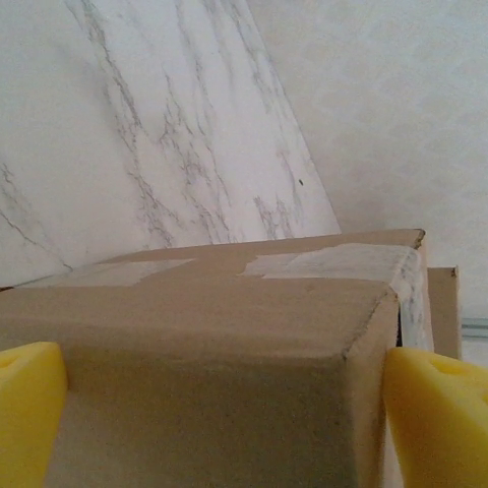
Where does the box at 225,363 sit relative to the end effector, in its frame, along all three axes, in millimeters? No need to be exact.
right: 1 millimetre, then up: 17 millimetres, then back: 15 millimetres
